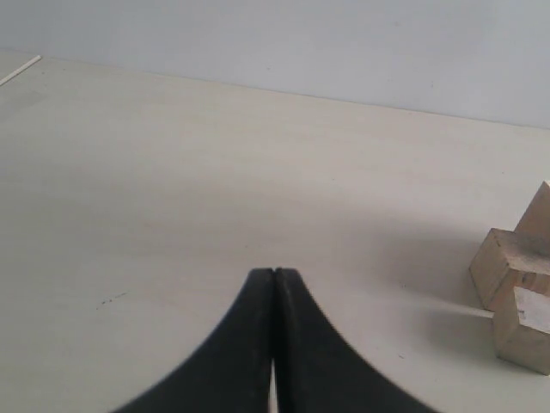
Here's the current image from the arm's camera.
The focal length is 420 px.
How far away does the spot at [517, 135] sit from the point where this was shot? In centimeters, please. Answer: 65.2 centimeters.
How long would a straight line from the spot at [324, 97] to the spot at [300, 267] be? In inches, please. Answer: 15.2 inches.
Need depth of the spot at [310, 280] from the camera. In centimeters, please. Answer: 35.9 centimeters.
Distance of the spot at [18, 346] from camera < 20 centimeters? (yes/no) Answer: No.
